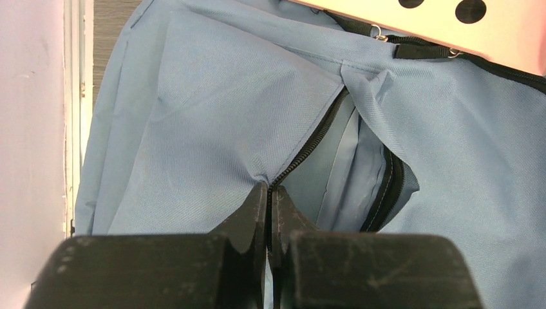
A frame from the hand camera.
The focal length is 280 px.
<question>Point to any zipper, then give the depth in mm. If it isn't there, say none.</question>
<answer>309,145, 173 mm</answer>
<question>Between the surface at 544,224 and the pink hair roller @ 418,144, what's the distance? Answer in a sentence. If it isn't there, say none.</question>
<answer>none</answer>
